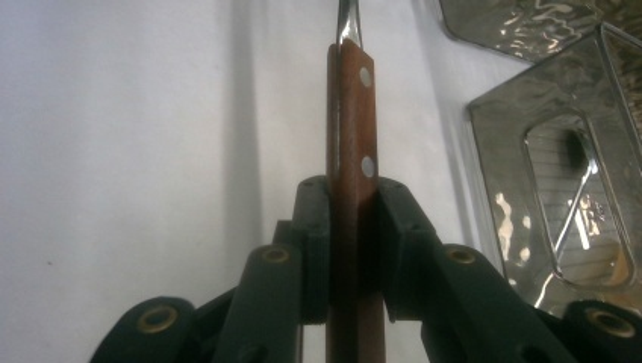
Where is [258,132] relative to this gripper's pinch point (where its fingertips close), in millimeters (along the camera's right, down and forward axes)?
(-36, -28, 30)

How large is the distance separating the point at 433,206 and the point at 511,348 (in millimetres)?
141

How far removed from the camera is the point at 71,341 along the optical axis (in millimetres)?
97

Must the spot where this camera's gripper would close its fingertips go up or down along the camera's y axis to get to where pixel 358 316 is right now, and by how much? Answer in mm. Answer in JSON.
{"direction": "down", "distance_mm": 23}

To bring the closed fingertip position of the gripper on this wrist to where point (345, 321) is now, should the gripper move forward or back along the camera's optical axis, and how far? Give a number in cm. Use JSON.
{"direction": "back", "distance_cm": 4.1}

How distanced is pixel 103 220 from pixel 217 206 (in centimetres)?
3.7

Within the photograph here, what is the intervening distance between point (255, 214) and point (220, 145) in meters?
0.031

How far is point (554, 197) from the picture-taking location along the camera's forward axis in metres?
0.232

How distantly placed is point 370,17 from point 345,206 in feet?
0.525

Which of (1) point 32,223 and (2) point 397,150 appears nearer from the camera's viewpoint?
(1) point 32,223

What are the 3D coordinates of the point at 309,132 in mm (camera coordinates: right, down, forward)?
(-5, -23, 155)

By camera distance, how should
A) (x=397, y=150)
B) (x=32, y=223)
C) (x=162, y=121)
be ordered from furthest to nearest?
1. (x=397, y=150)
2. (x=162, y=121)
3. (x=32, y=223)

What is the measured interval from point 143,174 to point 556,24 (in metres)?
0.270

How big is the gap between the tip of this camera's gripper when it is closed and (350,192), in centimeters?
3.6

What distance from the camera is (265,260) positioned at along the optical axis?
6.0cm

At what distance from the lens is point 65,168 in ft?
0.354

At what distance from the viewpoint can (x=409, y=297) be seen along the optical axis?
0.223 ft

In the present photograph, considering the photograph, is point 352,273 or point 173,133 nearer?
point 352,273

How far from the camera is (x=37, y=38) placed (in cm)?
11.4

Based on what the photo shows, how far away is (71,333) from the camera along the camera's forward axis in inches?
3.85

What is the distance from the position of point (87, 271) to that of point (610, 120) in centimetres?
21.2

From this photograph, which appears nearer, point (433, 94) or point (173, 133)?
point (173, 133)

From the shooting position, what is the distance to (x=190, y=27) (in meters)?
0.141

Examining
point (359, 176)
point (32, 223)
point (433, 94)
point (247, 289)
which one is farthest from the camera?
point (433, 94)

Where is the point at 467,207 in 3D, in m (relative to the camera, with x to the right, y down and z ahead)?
(0.085, 0.015, 0.191)

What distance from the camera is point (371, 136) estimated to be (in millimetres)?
84

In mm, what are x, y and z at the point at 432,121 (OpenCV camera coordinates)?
(67, -36, 197)
